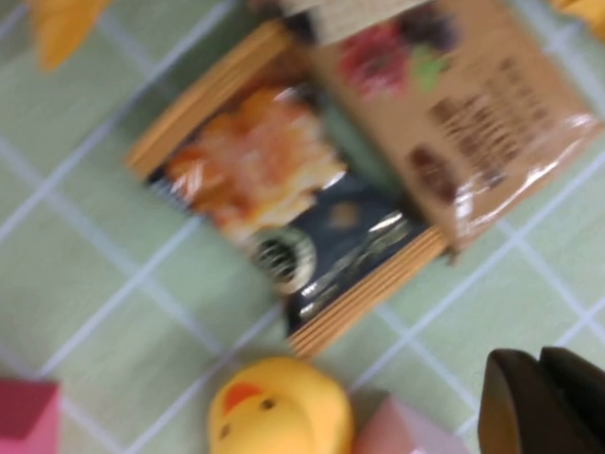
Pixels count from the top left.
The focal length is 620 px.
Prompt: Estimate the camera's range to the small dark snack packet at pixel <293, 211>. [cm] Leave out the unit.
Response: 18.8

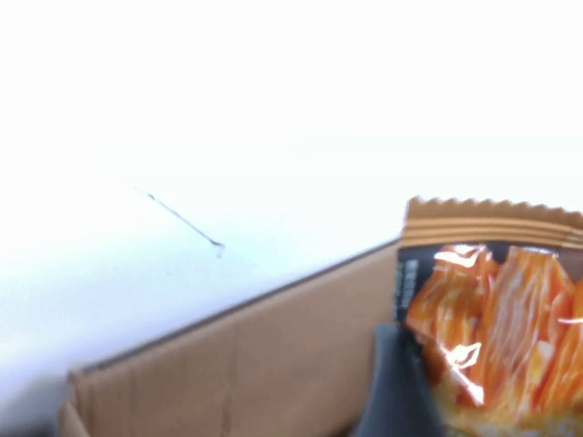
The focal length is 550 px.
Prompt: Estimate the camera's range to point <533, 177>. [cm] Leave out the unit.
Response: 48.6

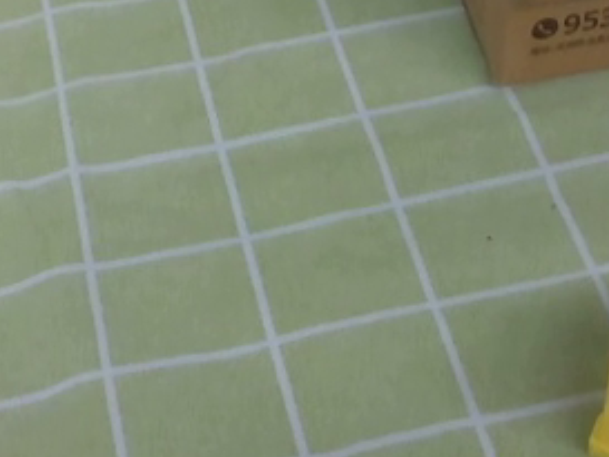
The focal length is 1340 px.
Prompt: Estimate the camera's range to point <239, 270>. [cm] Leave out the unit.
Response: 42.5

